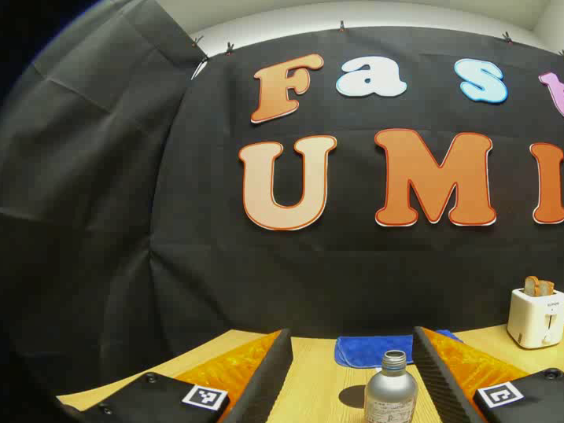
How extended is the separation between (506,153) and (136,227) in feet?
4.137

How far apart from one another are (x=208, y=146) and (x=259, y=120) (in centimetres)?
21.9

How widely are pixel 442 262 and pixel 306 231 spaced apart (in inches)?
16.57

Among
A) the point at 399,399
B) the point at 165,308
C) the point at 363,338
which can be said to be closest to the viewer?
the point at 399,399

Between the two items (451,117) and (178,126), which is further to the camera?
(178,126)

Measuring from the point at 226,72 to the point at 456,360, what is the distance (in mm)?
1291

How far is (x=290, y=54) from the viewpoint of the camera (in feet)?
3.033

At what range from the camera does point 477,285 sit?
0.554 meters

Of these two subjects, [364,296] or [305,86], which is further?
[305,86]

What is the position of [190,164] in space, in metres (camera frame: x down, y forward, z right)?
(-0.198, 0.903, -0.355)

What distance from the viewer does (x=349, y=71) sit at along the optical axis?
2.658 feet

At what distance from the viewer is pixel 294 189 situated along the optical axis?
30.35 inches

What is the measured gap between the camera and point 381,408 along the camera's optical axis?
192mm

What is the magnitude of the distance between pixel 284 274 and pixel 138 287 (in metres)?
0.509

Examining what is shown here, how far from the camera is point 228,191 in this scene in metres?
0.830

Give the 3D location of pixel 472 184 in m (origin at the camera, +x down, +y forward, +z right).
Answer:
(-0.102, 0.589, 0.557)

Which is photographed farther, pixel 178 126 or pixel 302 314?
pixel 178 126

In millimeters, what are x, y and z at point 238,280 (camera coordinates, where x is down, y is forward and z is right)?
(243, 770, -146)

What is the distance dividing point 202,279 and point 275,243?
0.302 metres

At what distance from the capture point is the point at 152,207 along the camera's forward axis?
2.936 feet

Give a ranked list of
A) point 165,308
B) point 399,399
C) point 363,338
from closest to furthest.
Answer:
point 399,399, point 363,338, point 165,308

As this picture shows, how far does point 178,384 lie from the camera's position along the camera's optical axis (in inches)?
2.83

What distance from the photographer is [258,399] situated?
7.8cm
